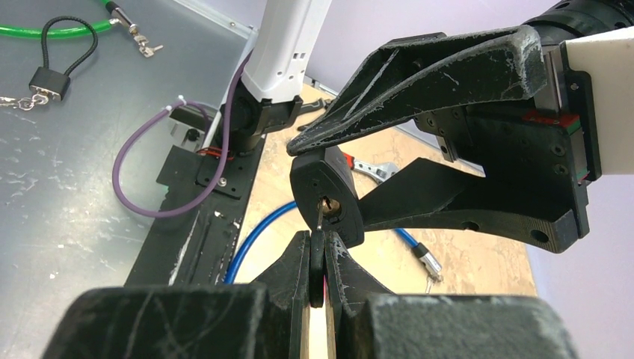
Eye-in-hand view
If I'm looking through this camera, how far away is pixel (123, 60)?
0.494 meters.
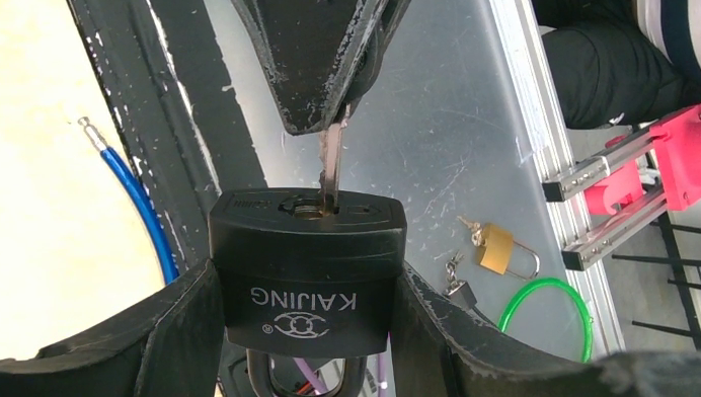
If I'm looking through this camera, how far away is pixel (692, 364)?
0.034 meters.
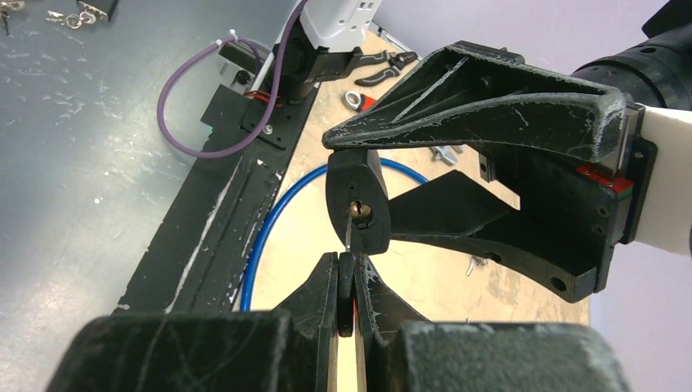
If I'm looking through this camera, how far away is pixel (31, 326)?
0.327 meters.
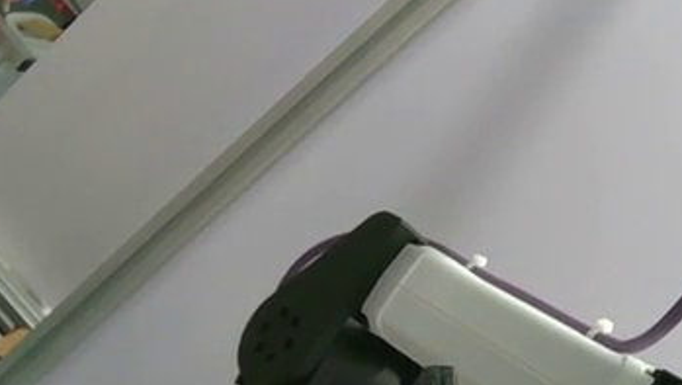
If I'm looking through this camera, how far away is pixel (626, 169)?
0.635 meters.
